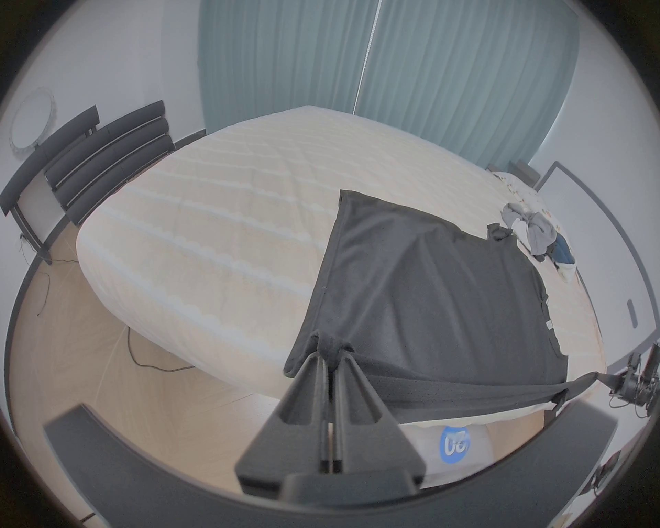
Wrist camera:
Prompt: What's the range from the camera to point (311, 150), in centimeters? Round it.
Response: ~45 centimeters.

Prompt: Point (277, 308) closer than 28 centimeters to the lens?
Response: Yes.

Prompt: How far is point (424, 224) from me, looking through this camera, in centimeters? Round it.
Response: ~31 centimeters.

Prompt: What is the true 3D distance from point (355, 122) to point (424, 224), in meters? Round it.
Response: ~0.85 meters.

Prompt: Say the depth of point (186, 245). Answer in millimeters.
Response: ~207 millimeters.

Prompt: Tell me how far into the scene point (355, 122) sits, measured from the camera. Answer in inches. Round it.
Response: ~32 inches.

